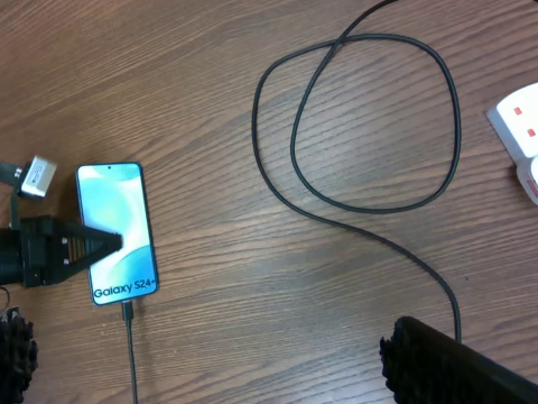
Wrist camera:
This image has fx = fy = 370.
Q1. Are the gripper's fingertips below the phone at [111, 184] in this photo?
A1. Yep.

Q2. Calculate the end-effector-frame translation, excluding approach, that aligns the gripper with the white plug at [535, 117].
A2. 28.0 centimeters to the right and 0.6 centimeters up to line up with the white plug at [535, 117].

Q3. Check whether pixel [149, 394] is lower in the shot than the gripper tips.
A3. Yep.

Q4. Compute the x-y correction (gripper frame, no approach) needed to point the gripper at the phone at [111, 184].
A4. The sideways and vertical offset from the gripper's axis to the phone at [111, 184] is 12.8 centimeters to the left and 9.3 centimeters down.

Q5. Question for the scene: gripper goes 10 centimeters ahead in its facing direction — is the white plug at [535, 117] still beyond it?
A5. yep

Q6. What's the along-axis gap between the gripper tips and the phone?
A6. About 33.2 centimeters.

